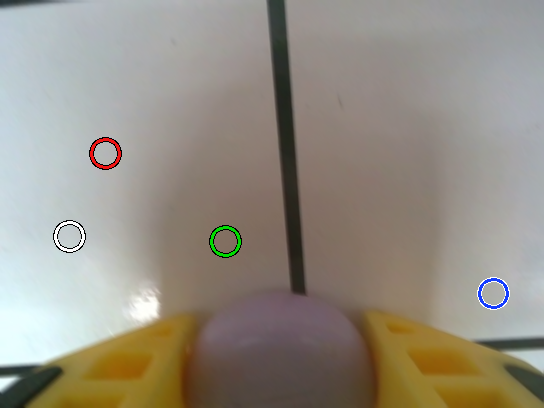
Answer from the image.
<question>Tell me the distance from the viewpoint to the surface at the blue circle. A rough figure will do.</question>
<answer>9 cm</answer>
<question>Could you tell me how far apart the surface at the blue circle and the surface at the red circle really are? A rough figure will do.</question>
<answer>11 cm</answer>
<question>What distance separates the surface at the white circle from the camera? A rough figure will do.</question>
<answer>9 cm</answer>
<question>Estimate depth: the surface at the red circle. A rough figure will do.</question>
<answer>8 cm</answer>
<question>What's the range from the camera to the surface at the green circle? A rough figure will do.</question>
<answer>9 cm</answer>
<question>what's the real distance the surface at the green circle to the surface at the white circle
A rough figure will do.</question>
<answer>4 cm</answer>
